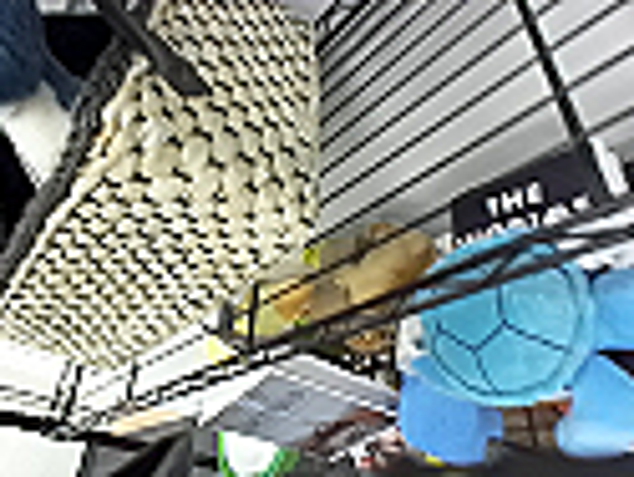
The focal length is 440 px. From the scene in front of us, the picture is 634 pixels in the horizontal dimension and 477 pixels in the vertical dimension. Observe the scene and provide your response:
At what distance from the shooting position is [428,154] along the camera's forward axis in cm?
62.9

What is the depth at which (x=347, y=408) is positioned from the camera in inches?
24.44

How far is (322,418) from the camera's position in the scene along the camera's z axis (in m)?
0.636

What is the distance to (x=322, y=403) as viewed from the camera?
608 mm
